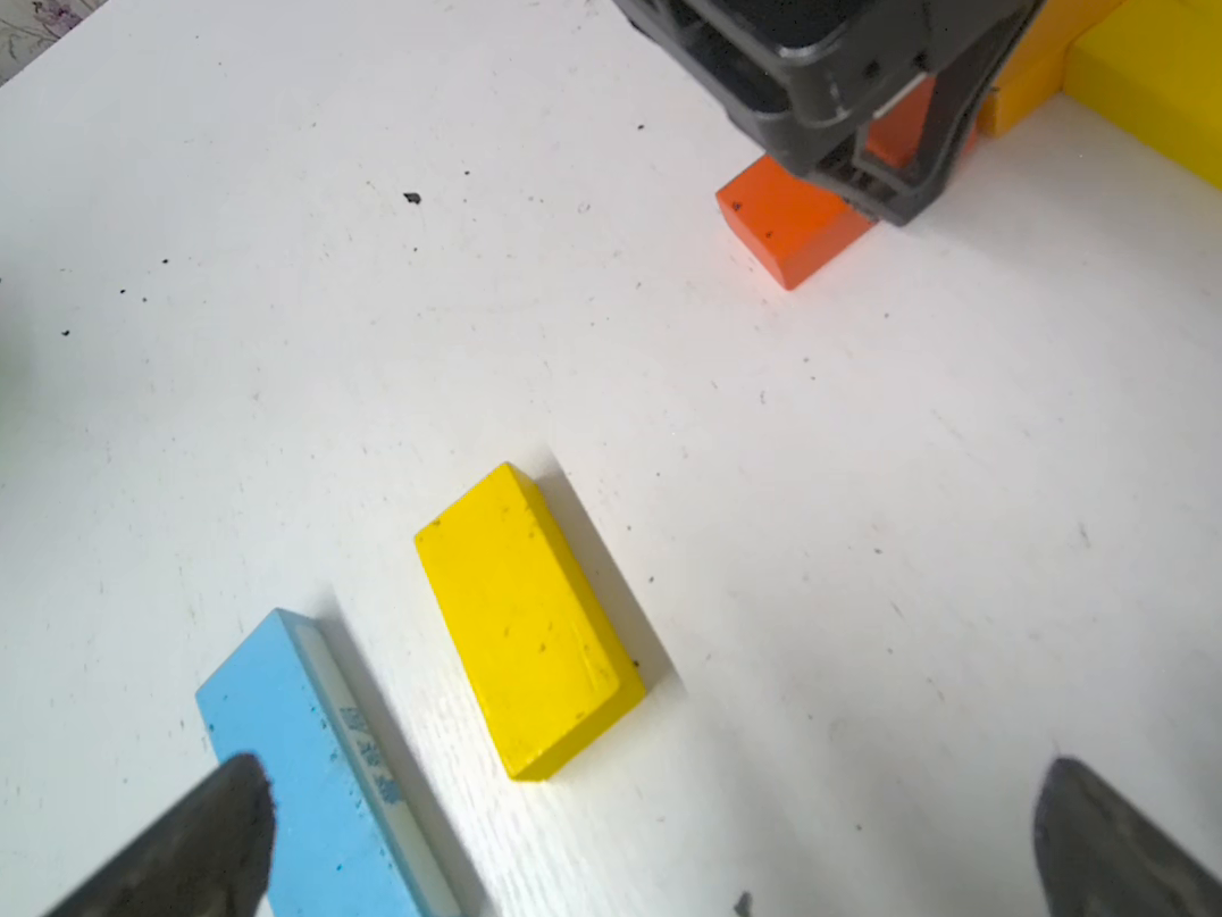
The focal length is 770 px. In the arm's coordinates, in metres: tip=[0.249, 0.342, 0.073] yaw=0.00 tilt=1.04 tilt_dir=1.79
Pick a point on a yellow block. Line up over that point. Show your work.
Yellow block: pixel (557, 683)
Going straight down, the gripper lands at: (754, 819)
Offset right in the picture: about -0.037 m
Offset up in the picture: about 0.023 m
Picture right, in the arm's axes = (cos(yaw), sin(yaw)) = (cos(0.00), sin(0.00)) = (1.000, 0.000)
Picture up, in the arm's axes = (-sin(yaw), cos(yaw)) = (0.000, 1.000)
Move = offset right * picture right + offset up * picture up = -0.037 * (1.000, 0.000) + 0.023 * (0.000, 1.000) = (-0.037, 0.023) m
Target = tip + move = (0.249, 0.342) + (-0.037, 0.023) = (0.212, 0.365) m
Length of the move = sqrt((-0.037)^2 + 0.023^2) = 0.044 m
Lined up already (within 0.02 m)? 0.044 >= 0.02, so no
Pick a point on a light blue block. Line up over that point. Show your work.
Light blue block: pixel (368, 915)
Going straight down, the gripper lands at: (754, 819)
Offset right in the picture: about -0.076 m
Offset up in the picture: about -0.016 m
Picture right, in the arm's axes = (cos(yaw), sin(yaw)) = (cos(0.00), sin(0.00)) = (1.000, 0.000)
Picture up, in the arm's axes = (-sin(yaw), cos(yaw)) = (0.000, 1.000)
Move = offset right * picture right + offset up * picture up = -0.076 * (1.000, 0.000) + (-0.016) * (0.000, 1.000) = (-0.076, -0.016) m
Target = tip + move = (0.249, 0.342) + (-0.076, -0.016) = (0.173, 0.326) m
Length of the move = sqrt((-0.076)^2 + (-0.016)^2) = 0.078 m
Lined up already (within 0.02 m)? 0.078 >= 0.02, so no
